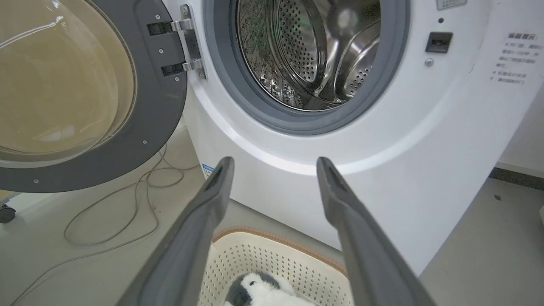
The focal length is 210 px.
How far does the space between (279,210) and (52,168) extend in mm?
490

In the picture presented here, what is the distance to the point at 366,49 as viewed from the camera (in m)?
0.584

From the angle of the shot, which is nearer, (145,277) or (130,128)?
(145,277)

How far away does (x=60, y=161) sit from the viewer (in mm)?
376

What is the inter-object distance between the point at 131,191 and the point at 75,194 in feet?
0.795

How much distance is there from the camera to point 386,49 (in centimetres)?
25.5

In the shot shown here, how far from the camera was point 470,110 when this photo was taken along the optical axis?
0.226 m

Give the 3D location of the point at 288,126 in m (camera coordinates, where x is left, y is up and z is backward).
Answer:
(-0.032, 0.046, -0.403)

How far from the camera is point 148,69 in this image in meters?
0.389

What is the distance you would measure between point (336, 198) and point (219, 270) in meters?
0.440

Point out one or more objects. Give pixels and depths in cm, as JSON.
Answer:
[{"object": "door", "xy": [157, 106], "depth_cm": 42.6}, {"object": "washing machine", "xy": [425, 127], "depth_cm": 26.8}, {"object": "hinge", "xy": [190, 45], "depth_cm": 41.4}]

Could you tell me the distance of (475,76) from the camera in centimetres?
20.8

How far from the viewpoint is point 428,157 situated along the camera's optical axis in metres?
0.277

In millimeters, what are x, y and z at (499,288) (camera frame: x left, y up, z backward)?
(-498, -305, -419)

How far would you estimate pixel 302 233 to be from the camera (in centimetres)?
55.3

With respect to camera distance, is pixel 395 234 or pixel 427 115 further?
pixel 395 234

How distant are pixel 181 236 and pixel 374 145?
0.323 metres

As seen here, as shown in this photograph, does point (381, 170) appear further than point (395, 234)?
No
